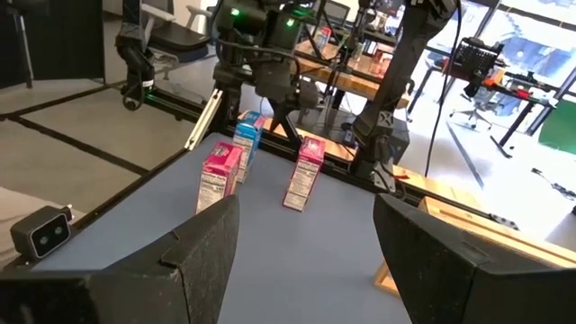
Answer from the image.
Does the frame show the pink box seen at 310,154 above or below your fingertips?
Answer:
above
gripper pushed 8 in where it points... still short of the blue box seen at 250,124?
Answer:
yep
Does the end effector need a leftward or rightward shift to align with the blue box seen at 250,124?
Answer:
left
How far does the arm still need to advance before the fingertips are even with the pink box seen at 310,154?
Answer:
roughly 0.372 m
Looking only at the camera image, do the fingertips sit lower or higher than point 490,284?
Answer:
higher
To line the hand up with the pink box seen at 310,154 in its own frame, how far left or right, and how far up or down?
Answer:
0.030 m to the right, then 0.111 m down
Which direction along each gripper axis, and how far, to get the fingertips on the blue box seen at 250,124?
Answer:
0.075 m to the left, then 0.070 m down, then 0.416 m forward
